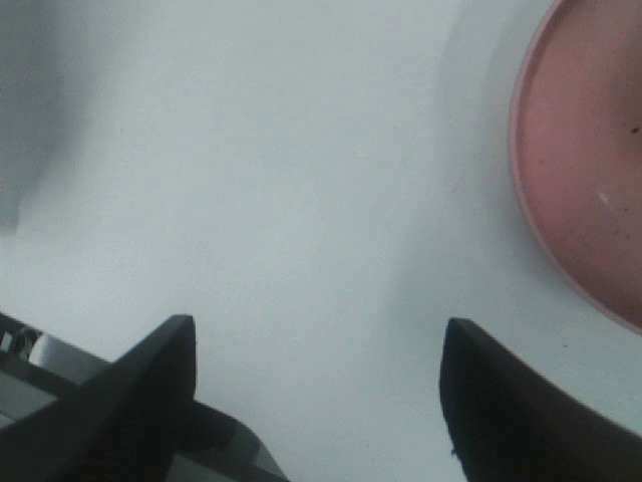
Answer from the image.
**please estimate depth for the surface at (413,352)
(1) 16 cm
(2) 5 cm
(3) 27 cm
(4) 9 cm**
(3) 27 cm

**Estimate the camera's range to the surface at (154,185).
(1) 17 cm
(2) 9 cm
(3) 30 cm
(4) 5 cm**
(3) 30 cm

**the camera and the surface at (79,208) more than 20 cm apart?
(1) Yes
(2) No**
(1) Yes

